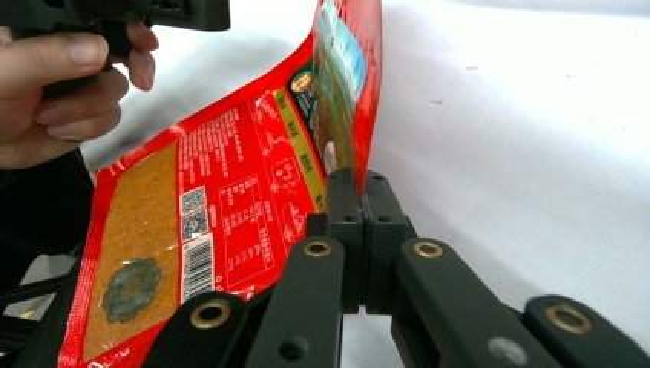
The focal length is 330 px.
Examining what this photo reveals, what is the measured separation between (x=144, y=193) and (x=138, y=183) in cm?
1.4

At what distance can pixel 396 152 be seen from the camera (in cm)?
14.1

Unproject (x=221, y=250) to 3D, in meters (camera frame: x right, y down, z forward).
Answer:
(-0.046, 0.030, 0.150)

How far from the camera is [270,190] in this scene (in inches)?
6.17

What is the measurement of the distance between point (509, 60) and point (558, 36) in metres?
0.020

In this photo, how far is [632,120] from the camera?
0.349 feet

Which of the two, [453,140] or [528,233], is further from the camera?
[453,140]

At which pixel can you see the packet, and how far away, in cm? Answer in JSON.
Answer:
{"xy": [230, 207], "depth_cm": 16.2}

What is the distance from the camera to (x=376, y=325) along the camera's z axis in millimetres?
108

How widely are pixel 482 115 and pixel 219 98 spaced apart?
0.156 m

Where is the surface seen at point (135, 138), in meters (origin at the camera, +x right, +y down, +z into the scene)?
(-0.145, -0.036, 0.255)

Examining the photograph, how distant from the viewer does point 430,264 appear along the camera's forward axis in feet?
0.216

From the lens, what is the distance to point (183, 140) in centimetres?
21.5

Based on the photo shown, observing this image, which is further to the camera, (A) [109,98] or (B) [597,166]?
(A) [109,98]

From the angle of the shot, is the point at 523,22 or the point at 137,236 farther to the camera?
the point at 137,236

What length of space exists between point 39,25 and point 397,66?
16.4 centimetres

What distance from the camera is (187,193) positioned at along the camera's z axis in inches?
7.20

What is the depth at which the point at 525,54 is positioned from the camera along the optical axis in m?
0.138
